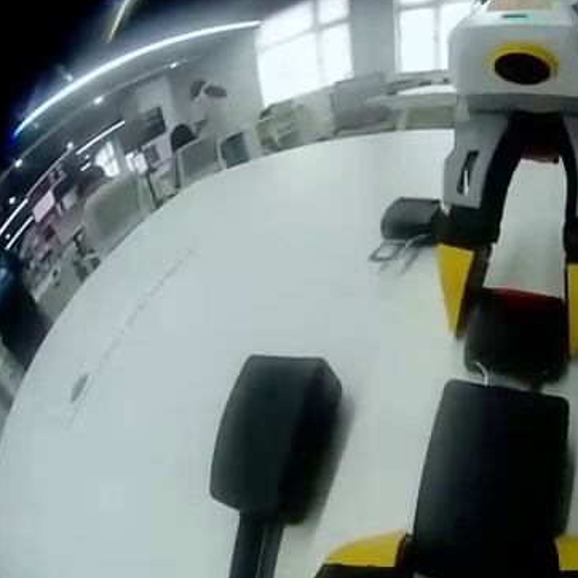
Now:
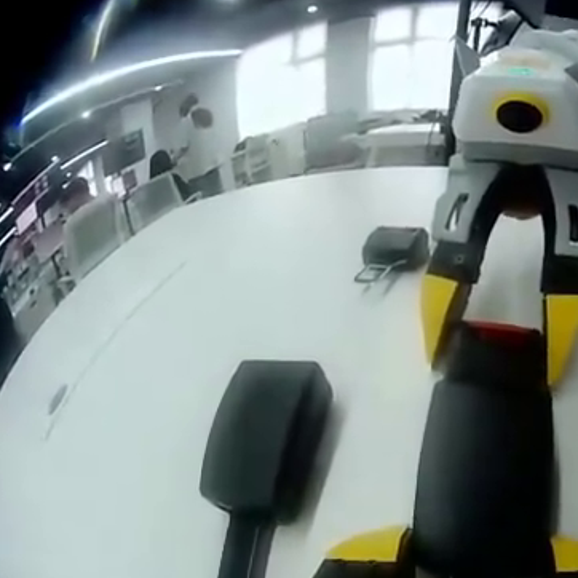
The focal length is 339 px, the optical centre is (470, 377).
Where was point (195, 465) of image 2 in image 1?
[205, 465]
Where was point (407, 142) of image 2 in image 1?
[439, 103]
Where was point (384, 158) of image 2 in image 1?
[415, 120]
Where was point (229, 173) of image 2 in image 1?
[254, 139]
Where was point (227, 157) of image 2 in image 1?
[252, 124]
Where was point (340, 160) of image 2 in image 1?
[369, 122]
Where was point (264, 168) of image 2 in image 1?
[290, 133]
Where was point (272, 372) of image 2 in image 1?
[277, 370]
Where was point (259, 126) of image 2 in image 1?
[283, 93]
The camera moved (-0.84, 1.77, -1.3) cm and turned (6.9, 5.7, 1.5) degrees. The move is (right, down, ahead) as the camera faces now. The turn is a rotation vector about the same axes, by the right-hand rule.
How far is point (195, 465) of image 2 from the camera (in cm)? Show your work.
Match in image 1: (205, 465)
Lens distortion: too large to triangulate
Depth by eye ~ 13.5 cm
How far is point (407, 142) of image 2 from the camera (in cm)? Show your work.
Match in image 1: (439, 103)
Lens distortion: too large to triangulate
Depth by eye ~ 182.4 cm
